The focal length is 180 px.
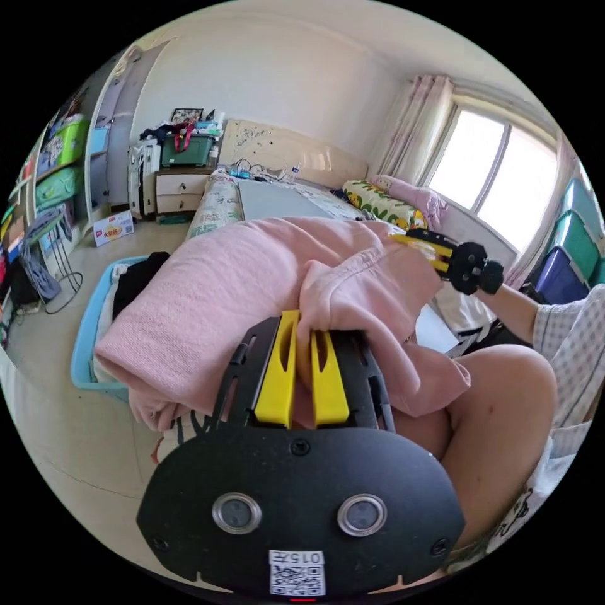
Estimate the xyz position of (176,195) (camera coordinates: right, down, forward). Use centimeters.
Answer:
(-119.0, -102.5, 115.1)

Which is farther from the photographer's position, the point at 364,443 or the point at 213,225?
the point at 213,225

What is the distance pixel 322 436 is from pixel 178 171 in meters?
1.990

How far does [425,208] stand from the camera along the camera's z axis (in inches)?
49.76

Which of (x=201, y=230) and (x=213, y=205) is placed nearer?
(x=201, y=230)

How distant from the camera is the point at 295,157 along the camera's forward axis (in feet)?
5.724

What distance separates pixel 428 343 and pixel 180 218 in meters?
2.016

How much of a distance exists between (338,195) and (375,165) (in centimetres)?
92.8

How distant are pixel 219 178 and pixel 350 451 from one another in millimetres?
1647

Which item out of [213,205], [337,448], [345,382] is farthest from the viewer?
[213,205]

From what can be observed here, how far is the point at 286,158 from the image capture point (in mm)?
1713

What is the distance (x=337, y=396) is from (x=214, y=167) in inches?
83.85

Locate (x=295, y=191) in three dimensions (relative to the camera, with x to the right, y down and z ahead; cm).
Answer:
(-8.7, -97.0, 128.3)

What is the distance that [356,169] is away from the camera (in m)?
2.122

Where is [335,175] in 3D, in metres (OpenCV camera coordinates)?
(0.423, -1.908, 2.106)

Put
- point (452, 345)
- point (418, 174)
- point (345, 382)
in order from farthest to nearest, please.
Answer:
point (418, 174) > point (452, 345) > point (345, 382)

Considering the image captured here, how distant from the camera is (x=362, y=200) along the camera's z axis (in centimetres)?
159.1

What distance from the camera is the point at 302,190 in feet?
4.756

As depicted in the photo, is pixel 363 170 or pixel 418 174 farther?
pixel 363 170

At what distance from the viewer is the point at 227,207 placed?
59.9 centimetres

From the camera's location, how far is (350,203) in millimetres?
1749

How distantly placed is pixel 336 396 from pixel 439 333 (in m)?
0.401

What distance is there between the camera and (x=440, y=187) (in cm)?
153.8
